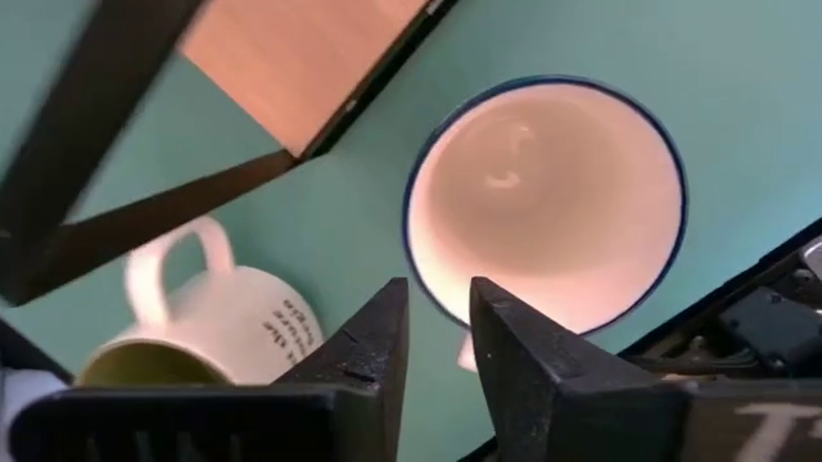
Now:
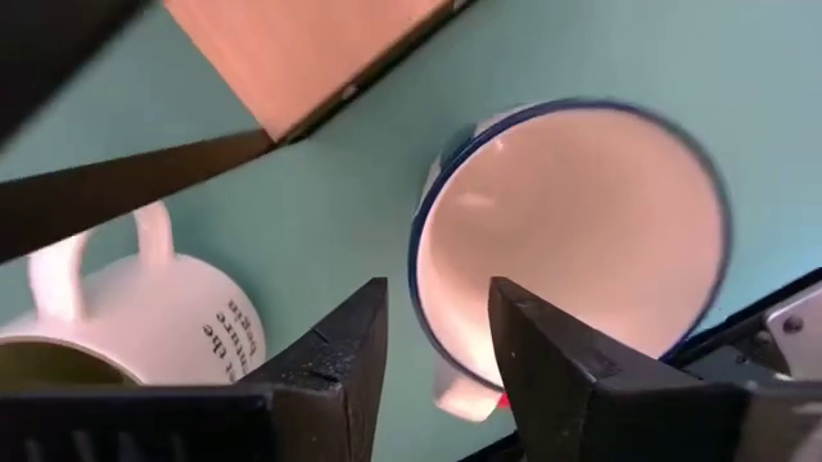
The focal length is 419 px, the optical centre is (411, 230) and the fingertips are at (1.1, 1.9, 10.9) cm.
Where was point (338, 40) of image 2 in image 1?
[331, 64]
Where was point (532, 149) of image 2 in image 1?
[517, 126]
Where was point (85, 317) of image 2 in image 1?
[173, 320]
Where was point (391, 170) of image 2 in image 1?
[402, 169]
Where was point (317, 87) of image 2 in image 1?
[324, 108]
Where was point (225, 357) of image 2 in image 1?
[286, 346]
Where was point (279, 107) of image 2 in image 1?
[295, 128]
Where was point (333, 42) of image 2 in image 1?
[330, 69]
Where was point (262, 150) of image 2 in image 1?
[287, 167]
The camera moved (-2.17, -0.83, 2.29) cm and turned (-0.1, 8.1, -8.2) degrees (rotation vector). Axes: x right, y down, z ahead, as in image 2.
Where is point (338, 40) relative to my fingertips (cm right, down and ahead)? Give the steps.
Match in image 1: (331, 64)
Lens distortion: small
Without the rotation = (331, 64) rotated by (0.1, -8.1, 8.2) degrees = (294, 43)
Parallax in x = 294 − 338 = -44 px
Pixels from centre = 294 − 411 = -117 px
Depth = (focal length × move right − pixels from centre × move ahead) / parallax = (419 × (-2.17) − (-117) × 2.29) / (-44) = (-909.23 − (-267.93)) / (-44) = -641.3 / (-44) = 14.6 cm
Right of the camera = (x − centre x) × depth / focal length = (338 − 411) × 14.6 / 419 = -2.5 cm
Down from the camera = (y − centre y) × depth / focal length = (40 − 230) × 14.6 / 419 = -6.6 cm
Offset = (right, down, depth) − fingertips = (-2.5, -6.6, 14.6) − (1.1, 1.9, 10.9) = (-3.6, -8.5, 3.7) cm
If I closed now, would that point be between the fingertips? no
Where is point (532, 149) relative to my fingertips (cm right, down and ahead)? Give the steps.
Match in image 1: (517, 126)
Lens distortion: small
Without the rotation = (517, 126) rotated by (0.1, -8.1, 8.2) degrees = (469, 140)
Parallax in x = 469 − 532 = -63 px
Pixels from centre = 469 − 411 = 58 px
Depth = (focal length × move right − pixels from centre × move ahead) / parallax = (419 × (-2.17) − 58 × 2.29) / (-63) = (-909.23 − 132.82) / (-63) = -1042.05 / (-63) = 16.5 cm
Right of the camera = (x − centre x) × depth / focal length = (532 − 411) × 16.5 / 419 = 4.8 cm
Down from the camera = (y − centre y) × depth / focal length = (149 − 230) × 16.5 / 419 = -3.2 cm
Offset = (right, down, depth) − fingertips = (4.8, -3.2, 16.5) − (1.1, 1.9, 10.9) = (3.7, -5.1, 5.6) cm
If I closed now, would that point be between the fingertips? no
